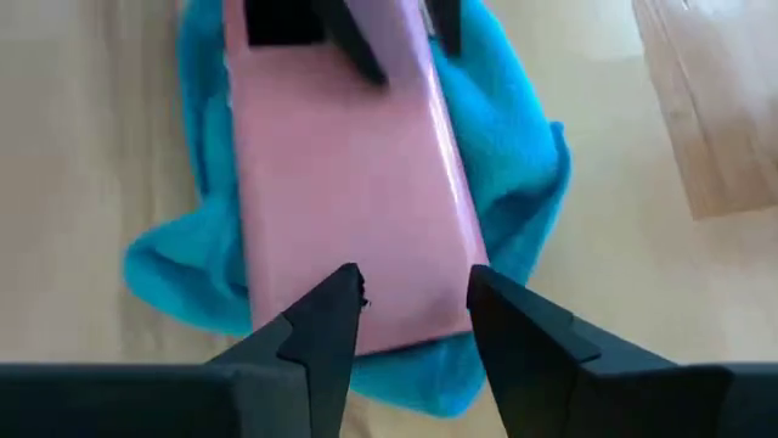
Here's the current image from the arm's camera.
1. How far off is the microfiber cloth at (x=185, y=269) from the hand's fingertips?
8.5 centimetres
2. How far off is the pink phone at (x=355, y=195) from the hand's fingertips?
3.6 centimetres
